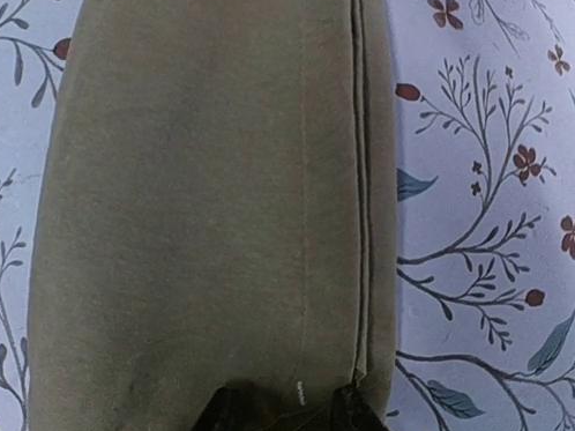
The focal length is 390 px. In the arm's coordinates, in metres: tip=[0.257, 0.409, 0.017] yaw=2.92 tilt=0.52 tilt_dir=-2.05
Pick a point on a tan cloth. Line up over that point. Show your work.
Tan cloth: pixel (214, 252)
Spot straight below the gripper: (284, 395)
Error right in the image ≈ -0.017 m
Error up in the image ≈ 0.040 m
Image right, in the arm's axes = (cos(yaw), sin(yaw)) = (cos(2.92), sin(2.92)) = (-0.976, 0.220)
Image up, in the arm's axes = (-sin(yaw), cos(yaw)) = (-0.220, -0.976)
Move = error right · image right + error up · image up = -0.017 · (-0.976, 0.220) + 0.040 · (-0.220, -0.976) = (0.008, -0.043) m
Target = tip + move = (0.257, 0.409) + (0.008, -0.043) = (0.265, 0.366) m
Length of the move = √(0.008² + (-0.043)²) = 0.044 m
Already lined up (within 0.02 m)? 0.044 ≥ 0.02, so no
